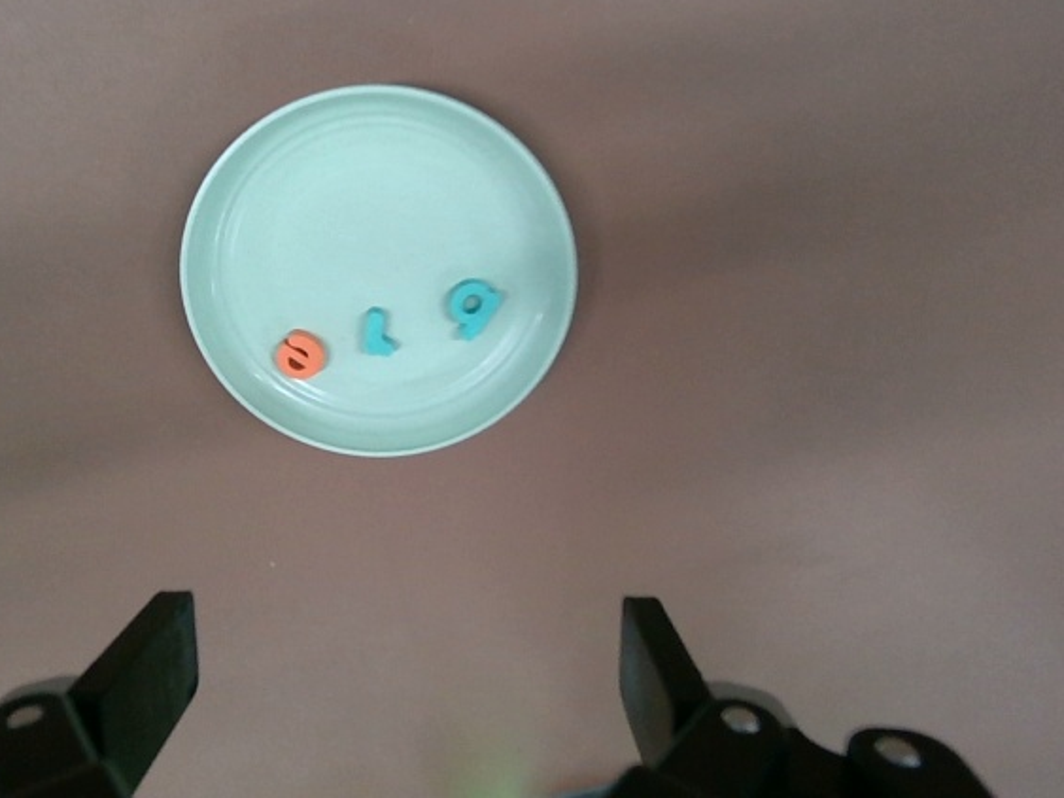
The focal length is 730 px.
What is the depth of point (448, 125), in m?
0.35
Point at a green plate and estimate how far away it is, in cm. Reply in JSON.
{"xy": [369, 197], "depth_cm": 37.2}
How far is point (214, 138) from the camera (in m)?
0.36
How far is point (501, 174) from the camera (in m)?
0.37
